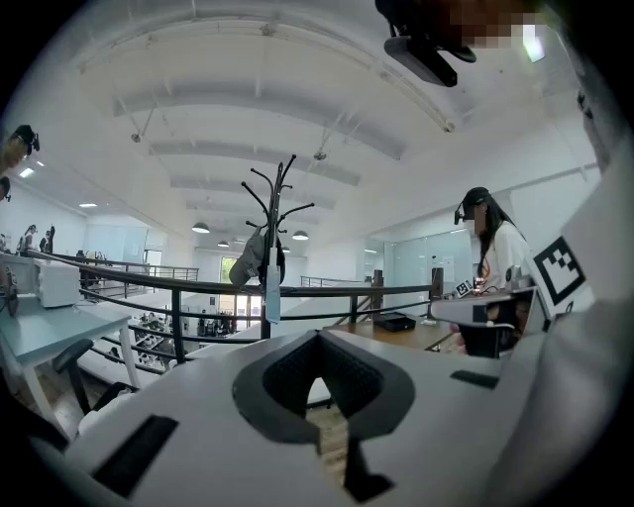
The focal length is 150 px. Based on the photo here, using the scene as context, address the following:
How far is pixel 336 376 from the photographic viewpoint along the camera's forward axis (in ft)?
0.275

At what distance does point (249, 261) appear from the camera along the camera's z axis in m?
0.689

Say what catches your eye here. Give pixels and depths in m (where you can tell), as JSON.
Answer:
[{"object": "umbrella", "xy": [273, 290], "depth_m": 0.661}, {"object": "pale worktop", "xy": [59, 324]}, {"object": "dark railing", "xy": [198, 287]}, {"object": "white box", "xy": [55, 281]}, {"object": "coat stand", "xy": [275, 214], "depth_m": 0.776}]

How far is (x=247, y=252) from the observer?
0.699 meters

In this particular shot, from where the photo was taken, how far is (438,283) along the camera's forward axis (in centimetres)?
218.8

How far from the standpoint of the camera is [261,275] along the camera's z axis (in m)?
0.752

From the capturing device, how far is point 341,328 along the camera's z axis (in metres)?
1.167
